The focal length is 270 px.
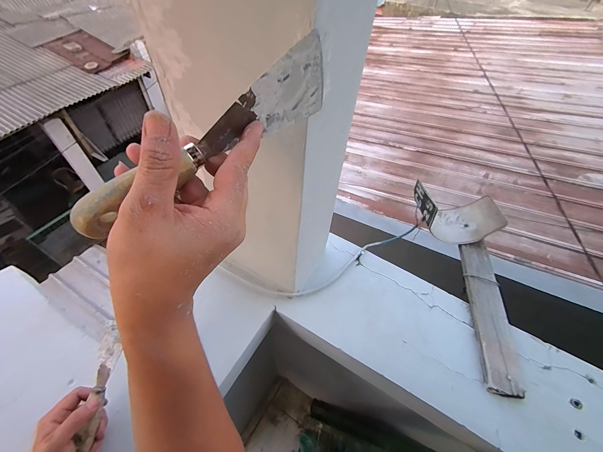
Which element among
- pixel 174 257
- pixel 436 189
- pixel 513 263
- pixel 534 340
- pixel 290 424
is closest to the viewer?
pixel 174 257

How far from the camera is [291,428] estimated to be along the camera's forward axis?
1.157 metres

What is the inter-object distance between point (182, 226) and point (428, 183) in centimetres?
252.0

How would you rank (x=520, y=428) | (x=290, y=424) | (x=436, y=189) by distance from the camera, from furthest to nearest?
1. (x=436, y=189)
2. (x=290, y=424)
3. (x=520, y=428)

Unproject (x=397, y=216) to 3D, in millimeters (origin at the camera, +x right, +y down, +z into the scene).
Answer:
(726, -75, 2087)

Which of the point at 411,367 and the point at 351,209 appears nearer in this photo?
the point at 411,367

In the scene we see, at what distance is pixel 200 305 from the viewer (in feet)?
1.607

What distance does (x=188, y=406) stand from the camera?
0.206 metres

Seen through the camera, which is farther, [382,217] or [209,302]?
[382,217]

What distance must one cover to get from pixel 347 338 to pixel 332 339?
0.088 feet

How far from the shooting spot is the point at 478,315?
0.533m

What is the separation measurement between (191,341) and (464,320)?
20.86 inches

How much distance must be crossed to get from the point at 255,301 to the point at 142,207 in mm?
405

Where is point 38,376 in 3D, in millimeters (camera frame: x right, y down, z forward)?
(-444, 254, 461)

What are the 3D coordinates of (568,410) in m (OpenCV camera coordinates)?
(0.451, 0.312, 0.464)

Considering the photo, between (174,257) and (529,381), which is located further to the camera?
(529,381)

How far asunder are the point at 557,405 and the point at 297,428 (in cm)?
99.6

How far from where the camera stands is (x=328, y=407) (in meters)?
1.132

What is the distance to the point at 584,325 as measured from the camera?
1.138 metres

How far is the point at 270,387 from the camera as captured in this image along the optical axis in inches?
50.45

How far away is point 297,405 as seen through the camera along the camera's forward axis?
1.223m

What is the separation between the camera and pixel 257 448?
1.145 m

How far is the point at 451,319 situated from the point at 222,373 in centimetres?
43.9
